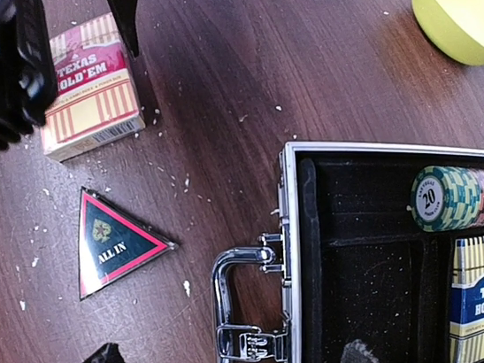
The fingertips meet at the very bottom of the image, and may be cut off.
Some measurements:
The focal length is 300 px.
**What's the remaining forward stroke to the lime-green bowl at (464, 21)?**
Around 12.7 centimeters to go.

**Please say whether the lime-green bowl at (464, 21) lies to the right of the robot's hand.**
Yes.

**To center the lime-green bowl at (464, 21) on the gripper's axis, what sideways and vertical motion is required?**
It's 17.4 centimeters right and 15.0 centimeters up.

